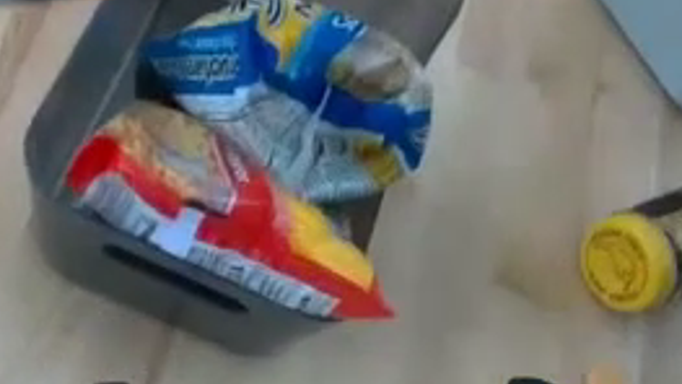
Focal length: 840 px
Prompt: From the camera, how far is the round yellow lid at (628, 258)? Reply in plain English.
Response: Looks like 16.0 inches.

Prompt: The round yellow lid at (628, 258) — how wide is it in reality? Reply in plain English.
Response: Approximately 1.8 inches.

